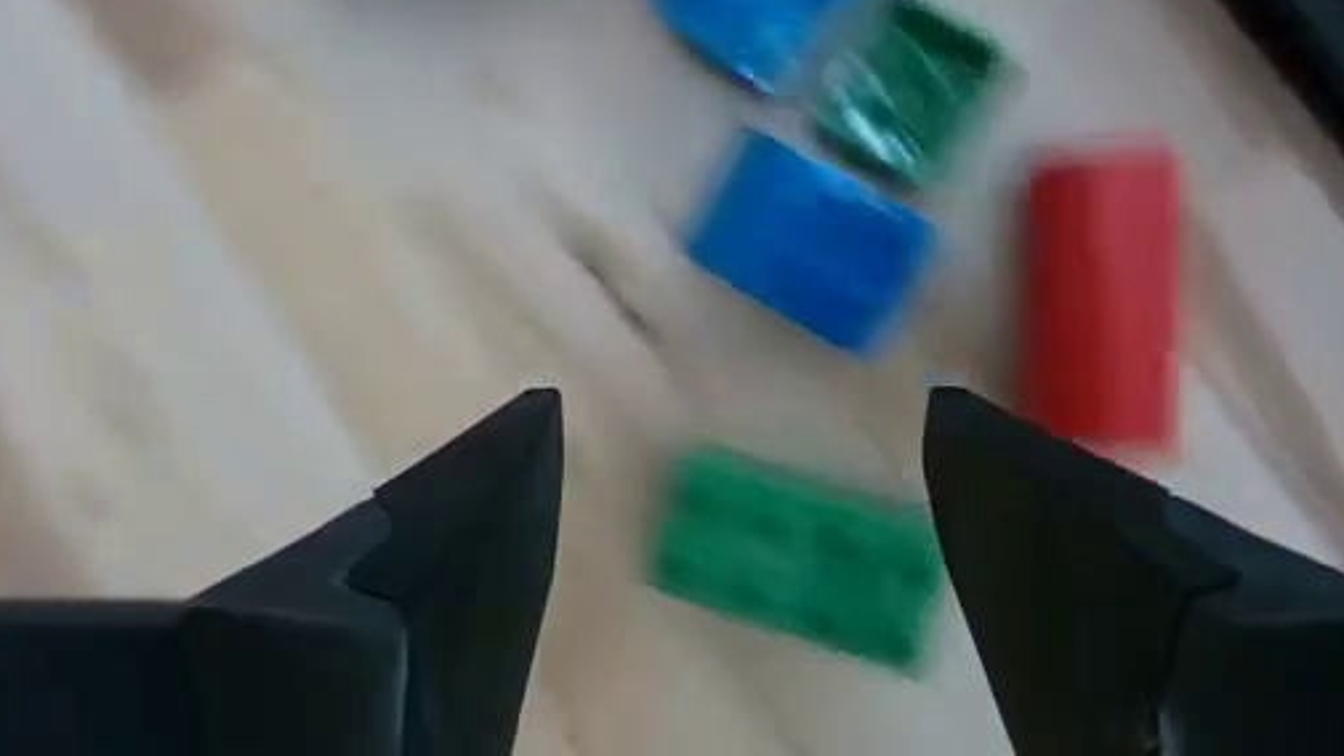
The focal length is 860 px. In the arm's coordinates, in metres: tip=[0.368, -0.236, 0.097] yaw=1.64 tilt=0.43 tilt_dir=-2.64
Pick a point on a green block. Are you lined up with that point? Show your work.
Green block: at (791, 555)
Spot straight below the gripper: (781, 369)
Gap right in the image ≈ 0.003 m
Gap up in the image ≈ -0.038 m
Image right, in the arm's axes = (cos(yaw), sin(yaw)) = (cos(1.64), sin(1.64)) = (-0.069, 0.998)
Image up, in the arm's axes = (-sin(yaw), cos(yaw)) = (-0.998, -0.069)
Move = gap right * image right + gap up * image up = 0.003 * (-0.069, 0.998) + (-0.038) * (-0.998, -0.069) = (0.038, 0.006) m
Target = tip + move = (0.368, -0.236) + (0.038, 0.006) = (0.406, -0.230) m
Length of the move = sqrt(0.038^2 + 0.006^2) = 0.038 m
Lined up (within 0.02 m)? 0.038 >= 0.02, so no
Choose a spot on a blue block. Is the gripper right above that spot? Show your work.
Blue block: at (815, 246)
Spot straight below the gripper: (781, 369)
Gap right in the image ≈ 0.008 m
Gap up in the image ≈ 0.028 m
Image right, in the arm's axes = (cos(yaw), sin(yaw)) = (cos(1.64), sin(1.64)) = (-0.069, 0.998)
Image up, in the arm's axes = (-sin(yaw), cos(yaw)) = (-0.998, -0.069)
Move = gap right * image right + gap up * image up = 0.008 * (-0.069, 0.998) + 0.028 * (-0.998, -0.069) = (-0.028, 0.006) m
Target = tip + move = (0.368, -0.236) + (-0.028, 0.006) = (0.340, -0.230) m
Length of the move = sqrt((-0.028)^2 + 0.006^2) = 0.029 m
Lined up (within 0.02 m)? 0.029 >= 0.02, so no
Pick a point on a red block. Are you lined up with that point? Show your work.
Red block: at (1100, 347)
Spot straight below the gripper: (781, 369)
Gap right in the image ≈ 0.063 m
Gap up in the image ≈ 0.007 m
Image right, in the arm's axes = (cos(yaw), sin(yaw)) = (cos(1.64), sin(1.64)) = (-0.069, 0.998)
Image up, in the arm's axes = (-sin(yaw), cos(yaw)) = (-0.998, -0.069)
Move = gap right * image right + gap up * image up = 0.063 * (-0.069, 0.998) + 0.007 * (-0.998, -0.069) = (-0.011, 0.062) m
Target = tip + move = (0.368, -0.236) + (-0.011, 0.062) = (0.357, -0.174) m
Length of the move = sqrt((-0.011)^2 + 0.062^2) = 0.063 m
Lined up (within 0.02 m)? 0.063 >= 0.02, so no
